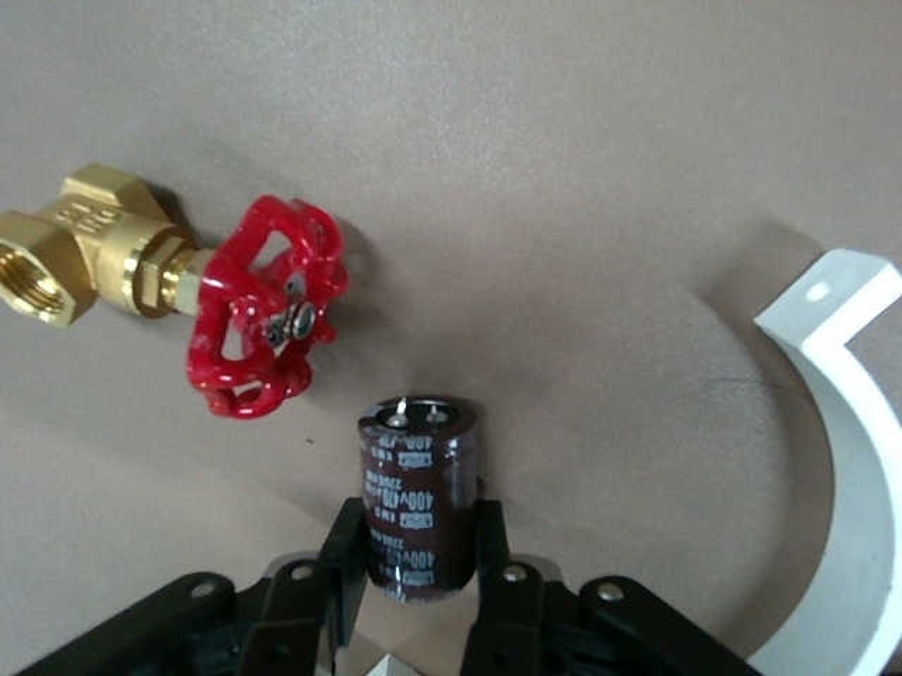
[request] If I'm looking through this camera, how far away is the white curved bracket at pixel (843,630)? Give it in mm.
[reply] 145 millimetres
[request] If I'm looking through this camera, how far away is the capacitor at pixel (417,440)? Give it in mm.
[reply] 130 millimetres
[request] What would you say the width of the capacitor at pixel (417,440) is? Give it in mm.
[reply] 29 millimetres
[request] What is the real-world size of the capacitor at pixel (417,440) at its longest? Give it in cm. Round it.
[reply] 5 centimetres
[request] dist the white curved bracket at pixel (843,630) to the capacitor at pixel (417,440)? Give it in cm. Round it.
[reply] 13 centimetres
